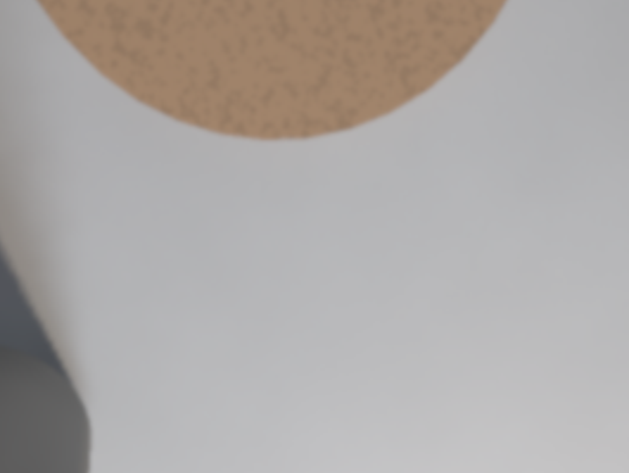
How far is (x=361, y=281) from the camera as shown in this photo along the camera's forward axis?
8.58 inches

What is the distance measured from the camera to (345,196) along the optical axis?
0.210 meters

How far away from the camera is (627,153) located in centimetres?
20.9

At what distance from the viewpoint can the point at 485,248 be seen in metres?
0.216

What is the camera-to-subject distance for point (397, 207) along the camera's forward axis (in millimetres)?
212

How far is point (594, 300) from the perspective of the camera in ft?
0.727

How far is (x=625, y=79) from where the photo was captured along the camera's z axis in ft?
0.667

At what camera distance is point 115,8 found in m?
0.191
